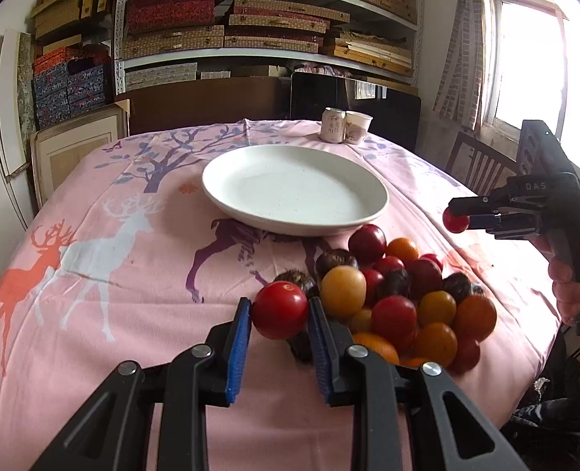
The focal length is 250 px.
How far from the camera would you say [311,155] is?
1.413ft

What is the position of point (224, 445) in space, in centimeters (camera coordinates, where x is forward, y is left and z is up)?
(10.0, 3.7, -12.2)

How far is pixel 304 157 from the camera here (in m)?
0.431

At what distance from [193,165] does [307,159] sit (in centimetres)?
20.8

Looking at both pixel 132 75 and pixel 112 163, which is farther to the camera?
pixel 132 75

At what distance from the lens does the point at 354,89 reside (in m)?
1.226

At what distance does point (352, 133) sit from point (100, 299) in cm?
65.0

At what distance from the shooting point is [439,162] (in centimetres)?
141.8

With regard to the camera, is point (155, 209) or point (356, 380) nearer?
point (356, 380)

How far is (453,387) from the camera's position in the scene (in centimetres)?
5.3

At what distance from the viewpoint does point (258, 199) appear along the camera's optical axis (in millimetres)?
327

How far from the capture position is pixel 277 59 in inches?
46.63

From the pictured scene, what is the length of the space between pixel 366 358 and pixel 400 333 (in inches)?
3.30

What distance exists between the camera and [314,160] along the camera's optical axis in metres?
0.428

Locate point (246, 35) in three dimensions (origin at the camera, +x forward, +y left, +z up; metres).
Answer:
(0.975, 0.213, 1.065)

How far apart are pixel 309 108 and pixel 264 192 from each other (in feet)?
3.571

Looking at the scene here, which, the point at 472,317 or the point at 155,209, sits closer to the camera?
the point at 472,317

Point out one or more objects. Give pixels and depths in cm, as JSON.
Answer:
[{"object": "worktop", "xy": [122, 301], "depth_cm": 17.7}, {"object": "red tomato", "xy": [279, 315], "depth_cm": 10.9}]
